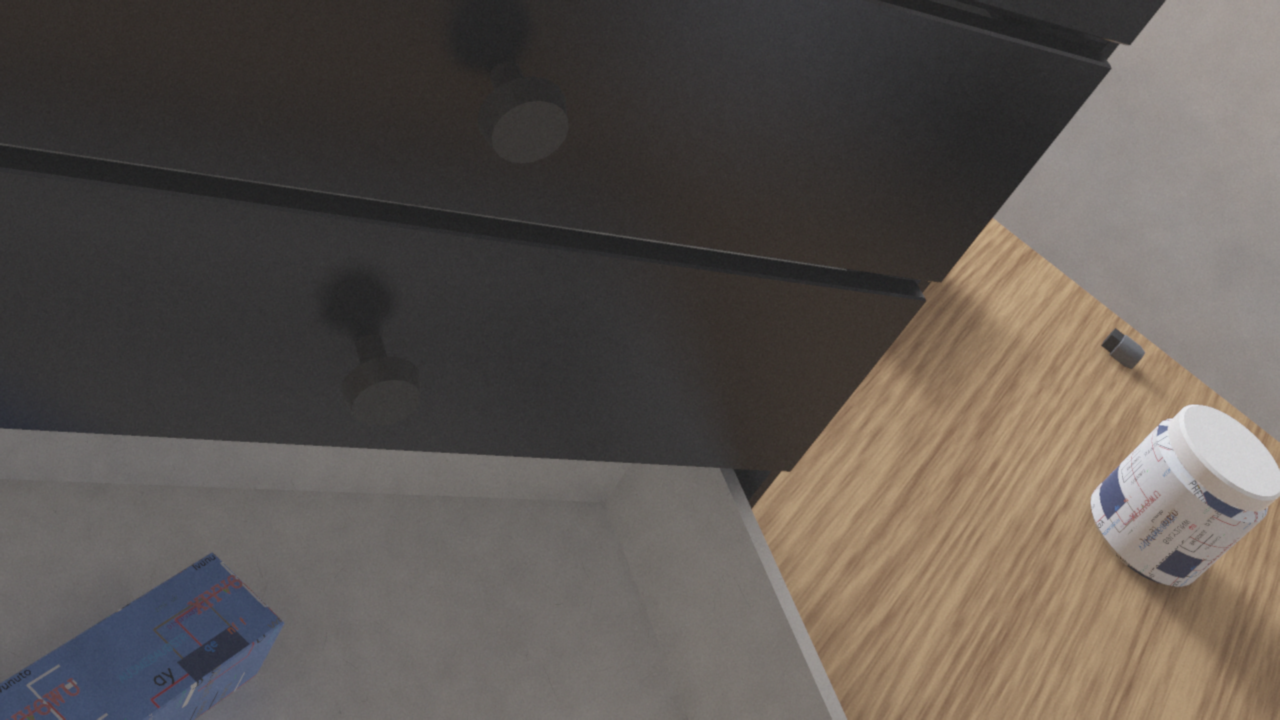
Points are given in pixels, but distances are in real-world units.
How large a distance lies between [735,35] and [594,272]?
4.23 inches

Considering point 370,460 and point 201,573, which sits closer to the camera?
point 201,573

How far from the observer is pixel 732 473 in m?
0.739

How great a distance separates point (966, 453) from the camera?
3.381ft

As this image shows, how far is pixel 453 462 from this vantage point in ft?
2.469

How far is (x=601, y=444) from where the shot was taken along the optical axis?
0.644 metres

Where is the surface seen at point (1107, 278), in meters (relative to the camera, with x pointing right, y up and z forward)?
(0.460, 0.080, 1.527)

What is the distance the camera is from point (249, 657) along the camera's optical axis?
62.0cm

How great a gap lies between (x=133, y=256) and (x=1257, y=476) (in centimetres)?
75.5

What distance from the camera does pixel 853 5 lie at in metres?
0.506

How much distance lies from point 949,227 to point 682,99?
0.150 m

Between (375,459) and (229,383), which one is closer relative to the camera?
(229,383)

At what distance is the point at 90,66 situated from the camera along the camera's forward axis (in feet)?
1.412

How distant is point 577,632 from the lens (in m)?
0.748

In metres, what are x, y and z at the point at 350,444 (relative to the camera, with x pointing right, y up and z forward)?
(-0.110, -0.032, 0.591)

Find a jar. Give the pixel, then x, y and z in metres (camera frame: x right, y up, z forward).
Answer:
[1185, 495], at (0.345, -0.086, 0.981)

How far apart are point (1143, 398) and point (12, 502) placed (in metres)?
0.851

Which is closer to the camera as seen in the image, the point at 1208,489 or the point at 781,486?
the point at 781,486
